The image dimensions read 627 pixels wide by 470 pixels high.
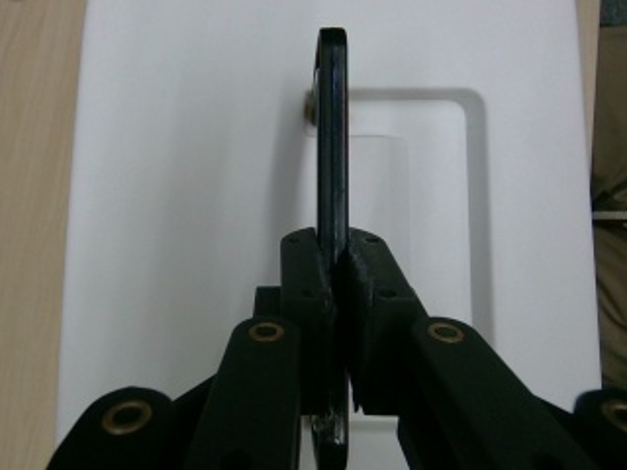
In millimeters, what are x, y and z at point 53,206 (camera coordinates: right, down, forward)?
(-230, -25, 364)

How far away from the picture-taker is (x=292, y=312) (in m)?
0.08

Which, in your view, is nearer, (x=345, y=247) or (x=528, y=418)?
(x=528, y=418)

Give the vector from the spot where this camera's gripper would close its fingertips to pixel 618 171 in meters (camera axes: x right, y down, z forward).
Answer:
(0.303, -0.072, 0.328)

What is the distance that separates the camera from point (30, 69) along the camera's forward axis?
383 mm

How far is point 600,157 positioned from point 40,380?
0.57m

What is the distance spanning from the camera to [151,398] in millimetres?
60

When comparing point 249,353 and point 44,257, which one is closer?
point 249,353

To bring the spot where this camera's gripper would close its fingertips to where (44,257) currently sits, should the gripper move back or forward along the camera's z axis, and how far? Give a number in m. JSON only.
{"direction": "forward", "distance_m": 0.244}

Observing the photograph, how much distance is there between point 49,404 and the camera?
34.1cm

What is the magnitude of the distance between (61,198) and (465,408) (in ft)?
1.30

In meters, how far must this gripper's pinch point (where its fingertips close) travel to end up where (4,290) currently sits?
0.37

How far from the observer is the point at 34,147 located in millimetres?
373

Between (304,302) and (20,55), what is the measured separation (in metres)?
0.45

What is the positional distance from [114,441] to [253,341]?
0.080 ft

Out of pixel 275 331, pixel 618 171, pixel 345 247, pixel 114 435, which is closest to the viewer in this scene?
pixel 114 435

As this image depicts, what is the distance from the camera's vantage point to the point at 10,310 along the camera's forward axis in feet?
1.16

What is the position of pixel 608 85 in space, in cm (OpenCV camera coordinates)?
(29.0, -14.8, 43.1)

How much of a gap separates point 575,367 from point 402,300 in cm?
12.9

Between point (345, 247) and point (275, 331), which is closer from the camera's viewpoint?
point (275, 331)

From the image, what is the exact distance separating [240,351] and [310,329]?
0.053 feet

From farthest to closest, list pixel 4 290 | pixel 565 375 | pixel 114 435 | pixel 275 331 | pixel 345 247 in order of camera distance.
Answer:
pixel 4 290
pixel 565 375
pixel 345 247
pixel 275 331
pixel 114 435

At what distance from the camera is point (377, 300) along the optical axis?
78 mm

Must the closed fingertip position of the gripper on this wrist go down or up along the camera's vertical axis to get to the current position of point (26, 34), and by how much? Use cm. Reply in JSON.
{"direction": "up", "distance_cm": 19.9}

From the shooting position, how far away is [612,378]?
40.2 cm

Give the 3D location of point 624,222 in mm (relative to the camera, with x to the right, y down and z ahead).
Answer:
(310, -13, 438)

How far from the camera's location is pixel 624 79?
0.43 m
